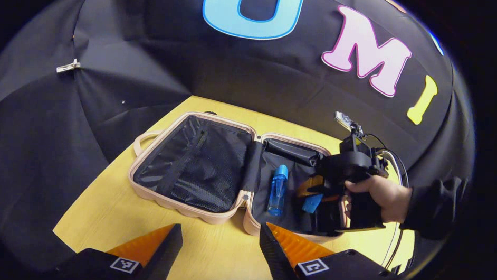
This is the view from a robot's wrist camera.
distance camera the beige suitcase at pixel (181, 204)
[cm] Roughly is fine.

26 centimetres.

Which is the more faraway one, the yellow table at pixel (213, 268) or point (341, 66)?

Point (341, 66).

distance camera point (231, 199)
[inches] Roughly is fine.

12 inches.

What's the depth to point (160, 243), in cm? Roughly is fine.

9 centimetres.

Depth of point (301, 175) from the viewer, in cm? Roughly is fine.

46 centimetres.

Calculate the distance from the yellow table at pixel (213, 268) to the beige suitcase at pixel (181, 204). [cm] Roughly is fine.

15 centimetres.

